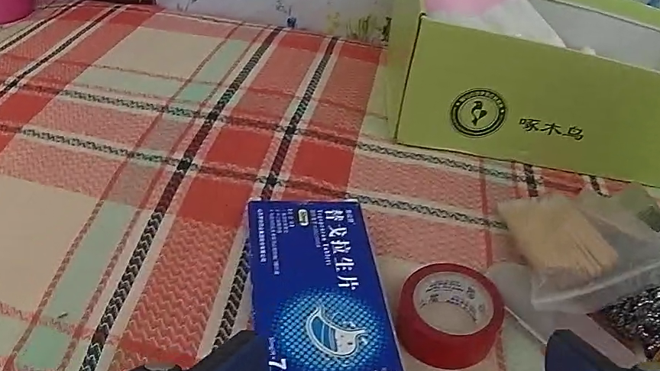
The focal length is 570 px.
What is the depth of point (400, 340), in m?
0.24
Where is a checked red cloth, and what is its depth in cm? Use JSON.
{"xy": [50, 212], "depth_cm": 24.9}
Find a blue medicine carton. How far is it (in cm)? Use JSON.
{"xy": [317, 291], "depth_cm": 23.2}
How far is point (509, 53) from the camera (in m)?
0.32
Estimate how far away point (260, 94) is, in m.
0.37
